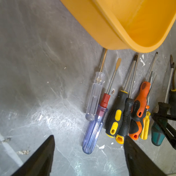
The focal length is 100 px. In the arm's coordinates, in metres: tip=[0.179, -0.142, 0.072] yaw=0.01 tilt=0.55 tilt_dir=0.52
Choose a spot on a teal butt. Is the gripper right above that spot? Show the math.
Teal butt: at (157, 134)
Where the gripper would land: (67, 111)
Offset right in the picture ≈ 0.231 m
Offset up in the picture ≈ -0.103 m
Picture right, in the arm's axes = (cos(yaw), sin(yaw)) = (cos(0.01), sin(0.01)) = (1.000, 0.010)
Picture up, in the arm's axes = (-sin(yaw), cos(yaw)) = (-0.010, 1.000)
Move = offset right × picture right + offset up × picture up = 0.231 × (1.000, 0.010) + (-0.103) × (-0.010, 1.000) = (0.232, -0.101) m
New position = tip + move = (0.179, -0.142) + (0.232, -0.101) = (0.411, -0.243) m
Length of the move = √(0.232² + (-0.101)²) = 0.253 m
Lined up (within 0.02 m)? 0.253 ≥ 0.02, so no
